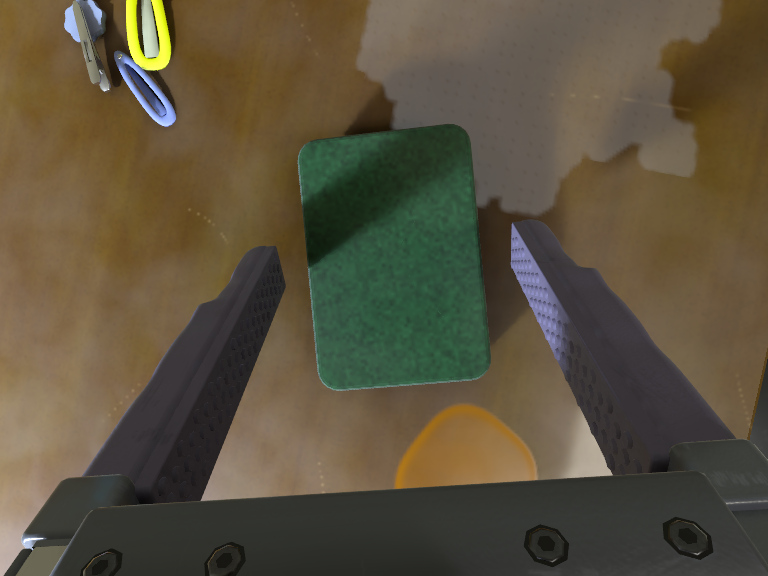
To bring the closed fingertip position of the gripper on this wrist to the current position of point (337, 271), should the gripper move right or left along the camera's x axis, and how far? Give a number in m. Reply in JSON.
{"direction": "left", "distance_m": 0.021}

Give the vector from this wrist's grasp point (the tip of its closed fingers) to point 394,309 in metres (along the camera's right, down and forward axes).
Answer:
(0.000, 0.020, 0.008)

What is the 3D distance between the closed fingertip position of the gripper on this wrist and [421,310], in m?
0.02

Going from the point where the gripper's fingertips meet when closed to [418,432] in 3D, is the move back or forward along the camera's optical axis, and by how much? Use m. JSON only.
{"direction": "forward", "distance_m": 0.040}

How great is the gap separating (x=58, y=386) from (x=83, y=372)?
0.01m

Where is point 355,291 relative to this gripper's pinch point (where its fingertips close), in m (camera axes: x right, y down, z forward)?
(-0.014, 0.013, 0.009)

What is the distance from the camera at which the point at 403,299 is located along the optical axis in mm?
175

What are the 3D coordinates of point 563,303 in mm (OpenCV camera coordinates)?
(43, 4, 114)

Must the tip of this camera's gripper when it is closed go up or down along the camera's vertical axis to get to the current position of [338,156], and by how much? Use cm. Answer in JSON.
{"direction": "up", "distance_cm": 3.7}

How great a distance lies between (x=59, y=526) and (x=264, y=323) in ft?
0.26

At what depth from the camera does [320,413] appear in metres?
0.21

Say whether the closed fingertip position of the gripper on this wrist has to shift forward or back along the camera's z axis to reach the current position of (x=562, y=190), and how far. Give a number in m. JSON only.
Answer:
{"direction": "forward", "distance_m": 0.034}

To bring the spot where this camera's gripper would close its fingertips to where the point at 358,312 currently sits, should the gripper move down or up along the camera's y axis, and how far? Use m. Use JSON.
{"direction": "down", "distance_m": 0.021}

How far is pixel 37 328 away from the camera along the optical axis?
21.9cm

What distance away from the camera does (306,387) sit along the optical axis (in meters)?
0.21

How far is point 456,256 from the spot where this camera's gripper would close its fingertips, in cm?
2.4

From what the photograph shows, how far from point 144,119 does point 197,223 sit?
53 millimetres

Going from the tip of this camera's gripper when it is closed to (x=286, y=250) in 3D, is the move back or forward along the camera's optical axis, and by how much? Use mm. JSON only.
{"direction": "forward", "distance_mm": 43}

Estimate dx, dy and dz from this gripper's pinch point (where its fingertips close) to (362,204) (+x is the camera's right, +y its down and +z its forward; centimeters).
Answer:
(-1.2, -1.9, 0.8)

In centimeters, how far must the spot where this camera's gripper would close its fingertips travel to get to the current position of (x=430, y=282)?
1.8
